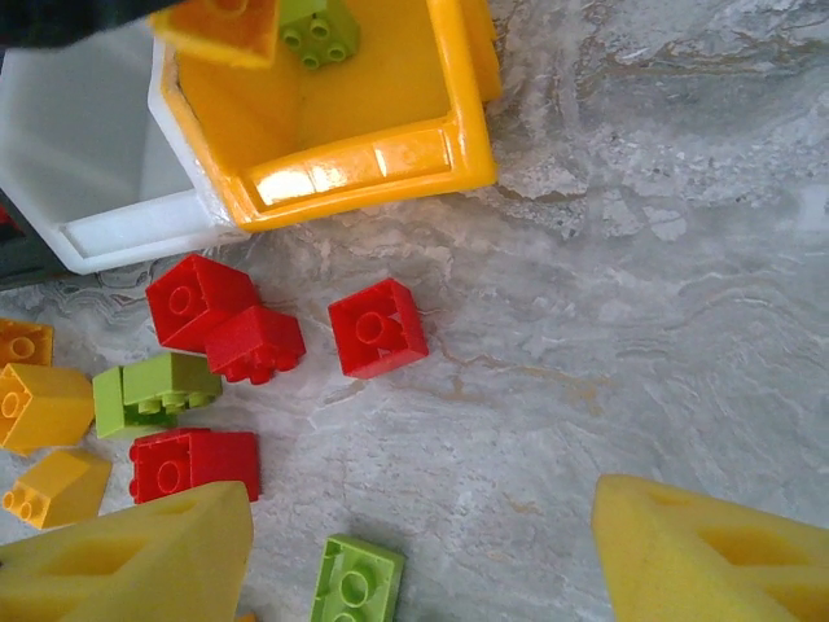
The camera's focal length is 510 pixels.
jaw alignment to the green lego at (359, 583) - left 23 millimetres, down 110 millimetres
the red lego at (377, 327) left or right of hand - left
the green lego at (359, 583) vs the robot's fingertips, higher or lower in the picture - lower
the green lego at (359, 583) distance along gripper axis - 65 millimetres
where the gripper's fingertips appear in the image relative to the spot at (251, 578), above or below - above
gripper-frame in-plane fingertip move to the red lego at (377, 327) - left 17 millimetres, down 24 millimetres
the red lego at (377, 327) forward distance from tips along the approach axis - 119 millimetres
